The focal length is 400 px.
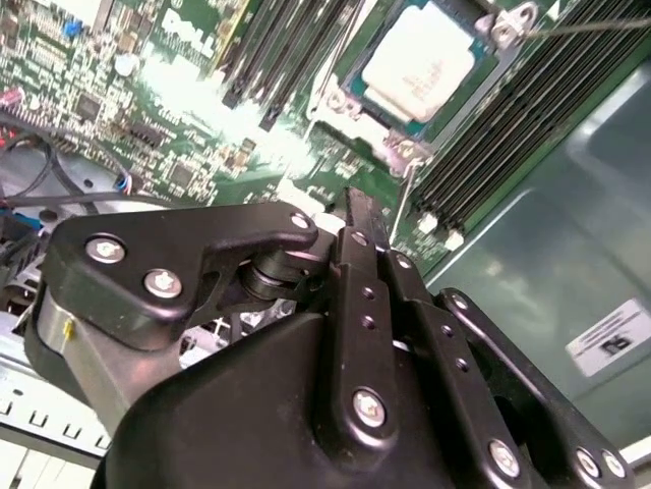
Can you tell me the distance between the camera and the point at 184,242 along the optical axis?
8.4cm

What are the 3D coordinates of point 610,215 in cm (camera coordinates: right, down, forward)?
(12.5, -1.1, 17.4)

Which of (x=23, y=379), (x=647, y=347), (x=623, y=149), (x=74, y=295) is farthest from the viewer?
(x=23, y=379)

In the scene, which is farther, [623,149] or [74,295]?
[623,149]

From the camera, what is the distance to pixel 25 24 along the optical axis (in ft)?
0.637

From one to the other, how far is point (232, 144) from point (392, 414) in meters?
0.190

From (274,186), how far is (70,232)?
6.73 inches

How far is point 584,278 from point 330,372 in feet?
0.485

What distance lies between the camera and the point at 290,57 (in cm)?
19.7

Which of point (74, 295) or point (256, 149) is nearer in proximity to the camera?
point (74, 295)

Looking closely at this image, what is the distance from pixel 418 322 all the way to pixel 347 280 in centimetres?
2.0

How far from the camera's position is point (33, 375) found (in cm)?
20.5

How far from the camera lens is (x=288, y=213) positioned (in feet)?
0.380

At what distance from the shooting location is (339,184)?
236 mm

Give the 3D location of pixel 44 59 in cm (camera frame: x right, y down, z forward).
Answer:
(-14.2, -9.2, 20.2)

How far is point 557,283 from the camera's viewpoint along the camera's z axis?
179 millimetres

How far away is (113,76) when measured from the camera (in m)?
0.206

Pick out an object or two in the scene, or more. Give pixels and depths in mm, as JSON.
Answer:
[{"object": "socket", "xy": [351, 87], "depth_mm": 202}]
